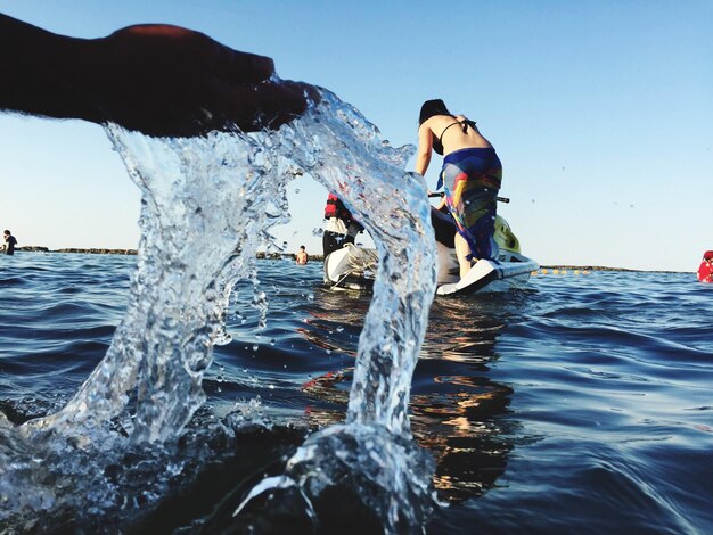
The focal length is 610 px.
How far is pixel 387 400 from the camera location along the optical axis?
65.6 inches

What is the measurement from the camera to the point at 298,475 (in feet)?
3.96

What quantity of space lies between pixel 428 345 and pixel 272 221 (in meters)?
1.89

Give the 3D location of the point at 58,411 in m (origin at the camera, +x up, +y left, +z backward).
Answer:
(-0.48, 1.00, -2.04)

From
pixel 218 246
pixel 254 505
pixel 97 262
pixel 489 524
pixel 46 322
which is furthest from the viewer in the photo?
pixel 97 262

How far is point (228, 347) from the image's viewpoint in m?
3.72

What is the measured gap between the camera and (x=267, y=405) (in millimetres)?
2391

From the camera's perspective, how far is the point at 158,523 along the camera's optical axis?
4.27ft

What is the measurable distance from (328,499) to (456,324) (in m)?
3.64

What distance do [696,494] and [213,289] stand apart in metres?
1.57

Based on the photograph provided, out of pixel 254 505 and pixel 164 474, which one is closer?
pixel 254 505

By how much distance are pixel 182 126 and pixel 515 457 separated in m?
1.34

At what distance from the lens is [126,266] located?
1235 centimetres

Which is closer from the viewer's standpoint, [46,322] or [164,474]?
[164,474]

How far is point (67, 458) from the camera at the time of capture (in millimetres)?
1639

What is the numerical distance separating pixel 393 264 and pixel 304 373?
1.46 m

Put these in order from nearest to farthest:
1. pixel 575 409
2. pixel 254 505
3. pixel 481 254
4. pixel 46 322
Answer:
1. pixel 254 505
2. pixel 575 409
3. pixel 46 322
4. pixel 481 254

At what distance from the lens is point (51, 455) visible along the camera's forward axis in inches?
64.7

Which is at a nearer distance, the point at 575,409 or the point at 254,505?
the point at 254,505

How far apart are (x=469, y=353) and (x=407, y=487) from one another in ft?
7.61

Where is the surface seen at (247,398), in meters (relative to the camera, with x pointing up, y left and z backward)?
(-0.55, 0.45, -2.53)

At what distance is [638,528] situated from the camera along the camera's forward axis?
4.57 ft

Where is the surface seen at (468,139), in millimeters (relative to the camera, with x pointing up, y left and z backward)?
(1452, -1271, -6883)
